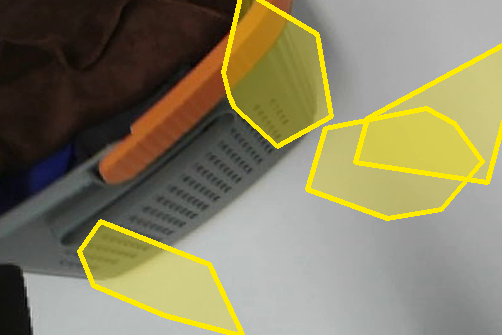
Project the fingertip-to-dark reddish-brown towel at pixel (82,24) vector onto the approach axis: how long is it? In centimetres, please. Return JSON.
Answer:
{"estimate_cm": 37.8}
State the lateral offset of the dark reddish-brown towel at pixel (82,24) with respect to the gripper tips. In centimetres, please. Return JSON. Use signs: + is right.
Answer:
{"right_cm": -13.8}
